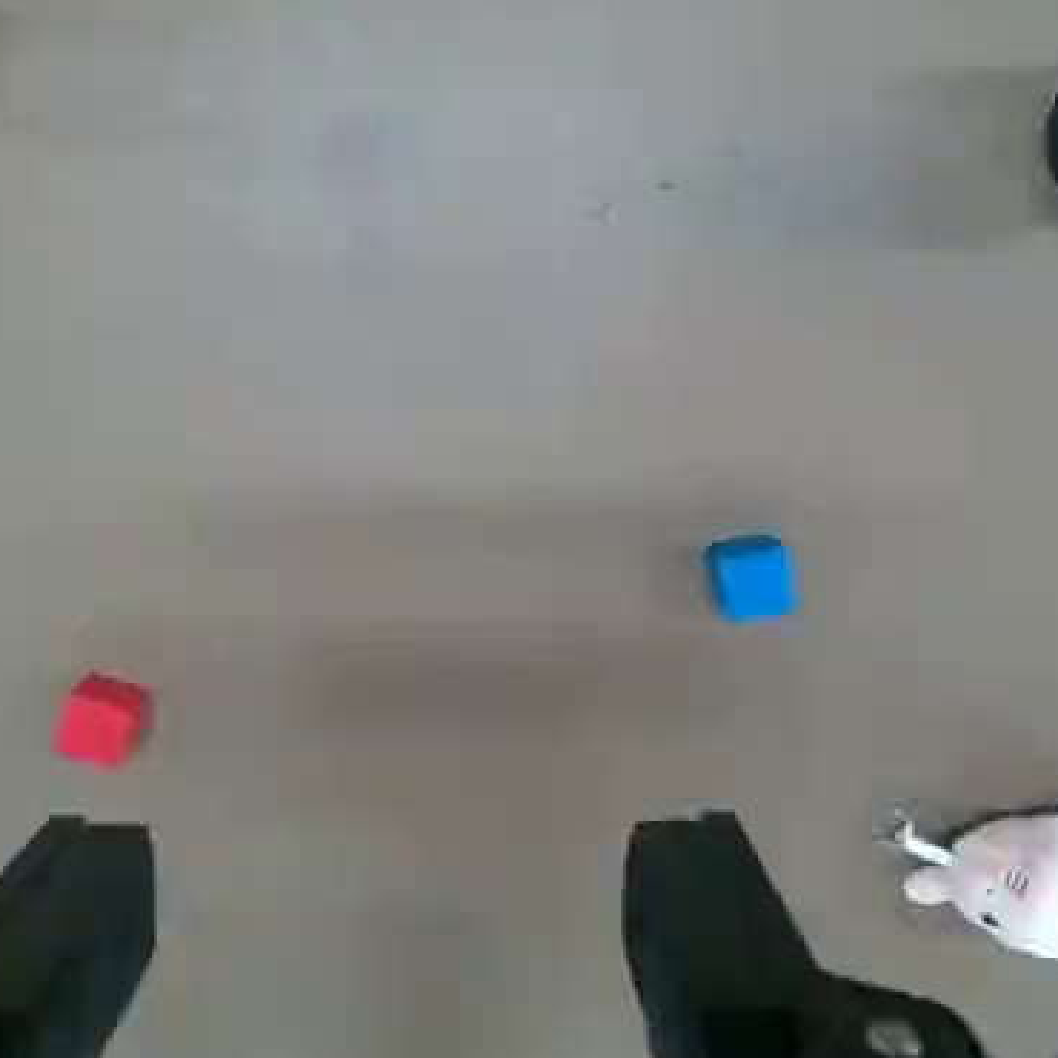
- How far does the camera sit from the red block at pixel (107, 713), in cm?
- roughly 57.5cm
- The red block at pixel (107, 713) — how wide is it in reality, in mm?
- roughly 43mm
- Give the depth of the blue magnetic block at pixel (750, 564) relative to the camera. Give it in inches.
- roughly 22.4in
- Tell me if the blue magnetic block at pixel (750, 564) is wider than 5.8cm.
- no
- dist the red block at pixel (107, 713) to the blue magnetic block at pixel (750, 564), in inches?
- roughly 13.5in
